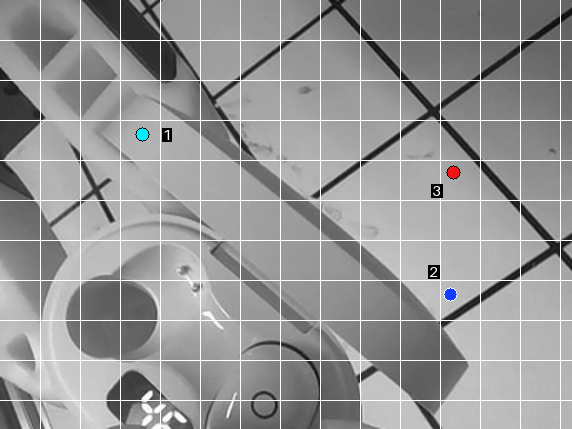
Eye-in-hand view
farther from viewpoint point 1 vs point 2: point 2
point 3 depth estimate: 35.4 cm
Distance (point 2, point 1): 27.6 cm
